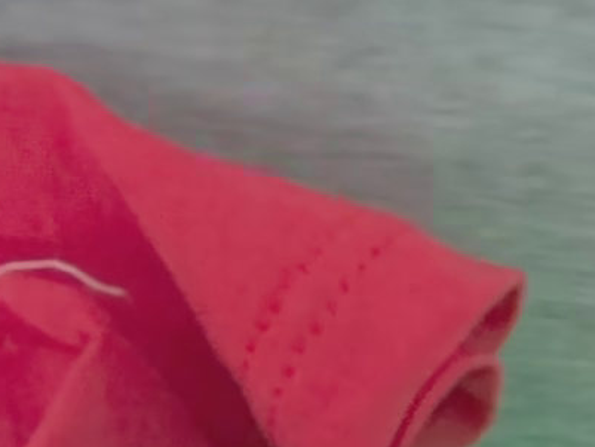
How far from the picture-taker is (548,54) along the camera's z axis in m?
0.11

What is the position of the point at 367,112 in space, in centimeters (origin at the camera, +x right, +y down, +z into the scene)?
(1.0, -1.6, 11.3)

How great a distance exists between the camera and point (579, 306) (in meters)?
0.11

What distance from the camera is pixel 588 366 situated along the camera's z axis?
11.0 cm

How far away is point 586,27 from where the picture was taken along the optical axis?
11.2 cm

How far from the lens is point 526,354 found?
0.11 meters

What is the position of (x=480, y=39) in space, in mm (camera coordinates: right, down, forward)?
(27, -27, 113)

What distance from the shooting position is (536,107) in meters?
0.11

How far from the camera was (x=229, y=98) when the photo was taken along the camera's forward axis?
0.11 meters

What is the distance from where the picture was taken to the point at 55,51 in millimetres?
114

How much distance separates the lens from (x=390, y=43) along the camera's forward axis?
0.371ft
